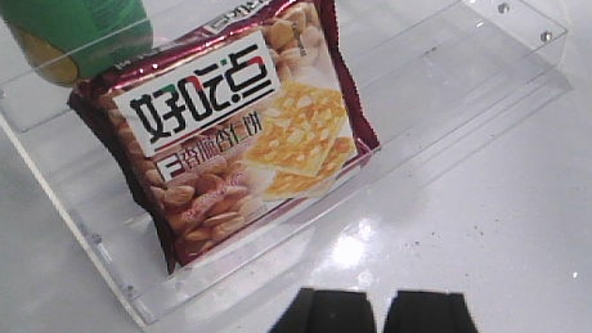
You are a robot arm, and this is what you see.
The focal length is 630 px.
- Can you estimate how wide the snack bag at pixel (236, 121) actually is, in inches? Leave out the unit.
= 5.3
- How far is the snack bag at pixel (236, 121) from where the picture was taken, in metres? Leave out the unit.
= 0.332
